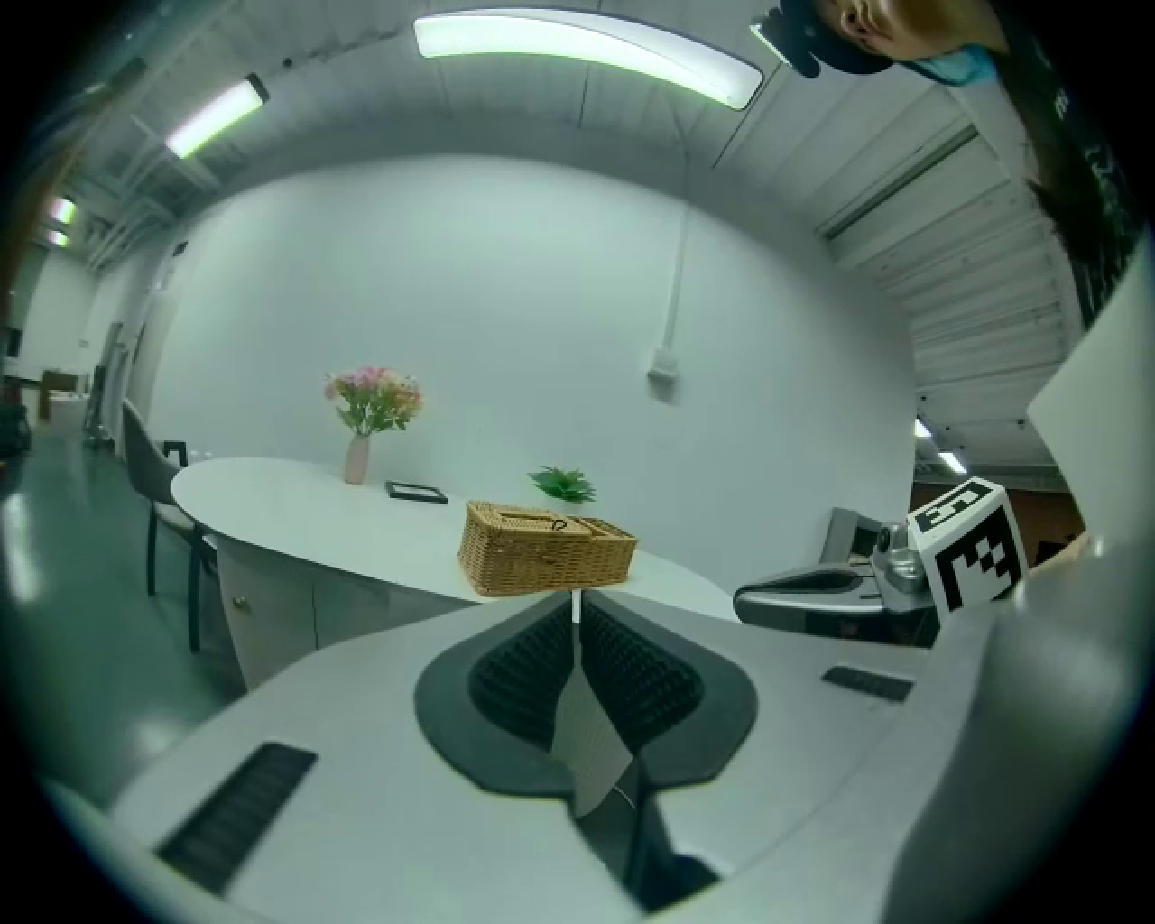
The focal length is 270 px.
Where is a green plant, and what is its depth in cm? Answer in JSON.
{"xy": [567, 484], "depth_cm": 72.3}
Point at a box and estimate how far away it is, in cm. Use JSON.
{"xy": [545, 545], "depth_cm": 39.2}
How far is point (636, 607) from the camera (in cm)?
9.0
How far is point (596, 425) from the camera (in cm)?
89.6
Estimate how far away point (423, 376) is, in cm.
82.7
